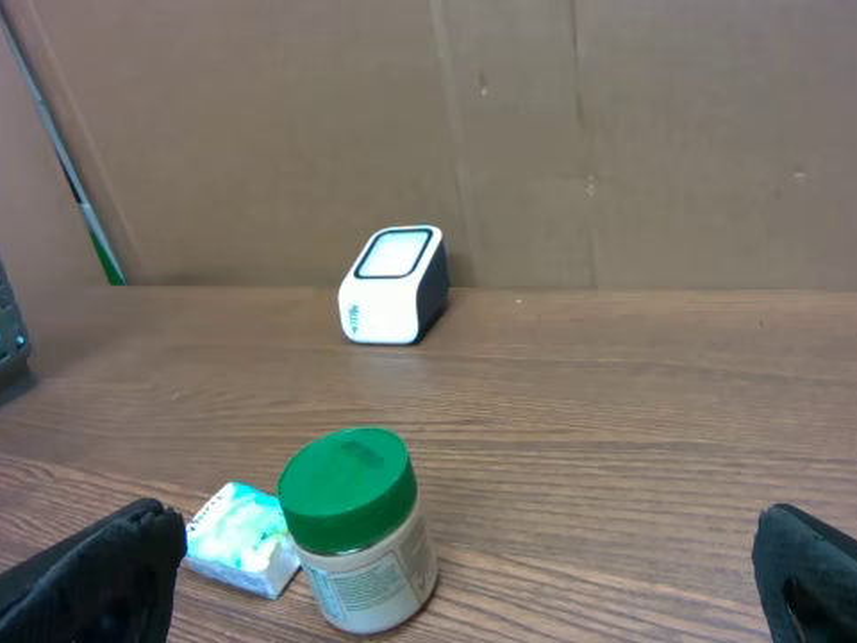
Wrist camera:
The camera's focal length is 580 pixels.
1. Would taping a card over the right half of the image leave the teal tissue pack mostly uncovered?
yes
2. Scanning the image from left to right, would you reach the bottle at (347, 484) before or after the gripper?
before
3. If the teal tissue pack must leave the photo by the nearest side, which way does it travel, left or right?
left
